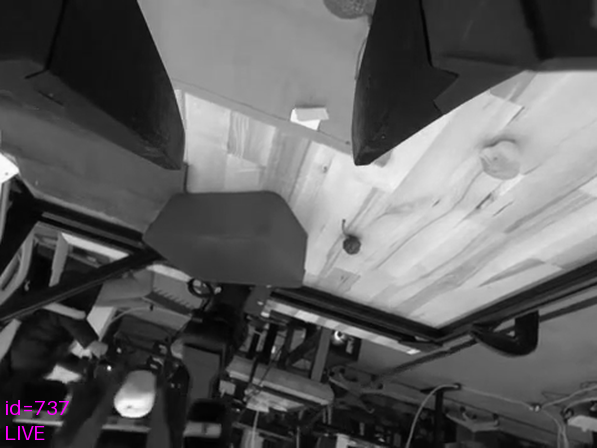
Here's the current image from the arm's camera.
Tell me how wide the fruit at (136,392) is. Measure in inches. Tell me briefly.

1.1 inches wide.

